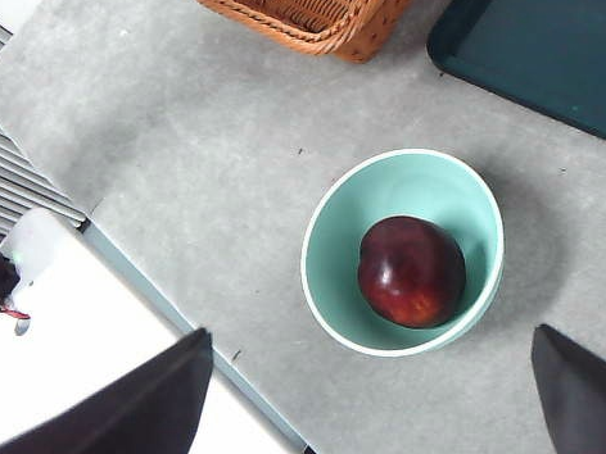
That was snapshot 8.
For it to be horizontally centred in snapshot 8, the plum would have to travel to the left.
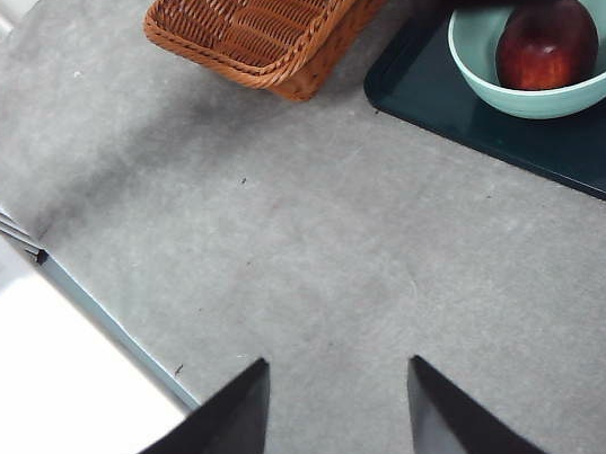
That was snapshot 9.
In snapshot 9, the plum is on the right.
